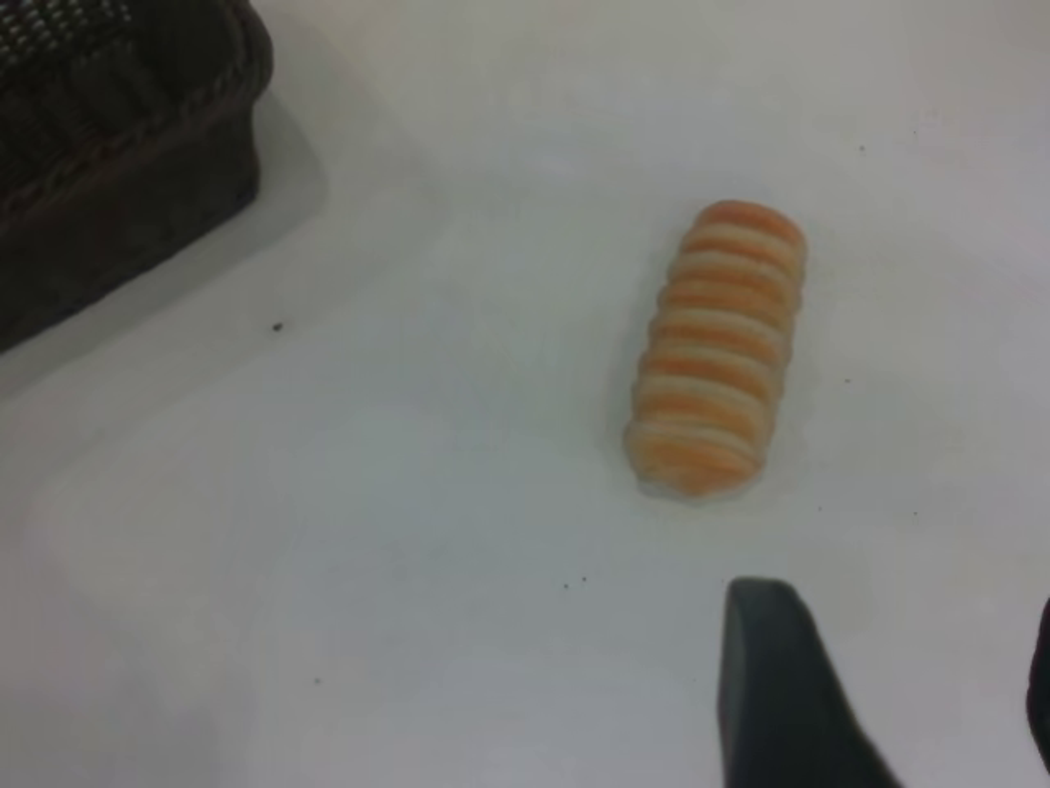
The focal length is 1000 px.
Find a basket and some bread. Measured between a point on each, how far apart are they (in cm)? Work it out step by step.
Basket: pixel (128, 156), depth ≈ 43.4 cm
Bread: pixel (709, 386), depth ≈ 43.1 cm
Gap in the image plane ≈ 26.9 cm
Depth gap = 43.4 − 43.1 = 0.3 cm
Distance = √(gap in the image plane² + depth gap²) = √(26.9² + 0.3²) = 26.9 cm
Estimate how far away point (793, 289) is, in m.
0.46
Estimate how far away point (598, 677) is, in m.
0.42
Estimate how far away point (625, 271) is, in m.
0.51
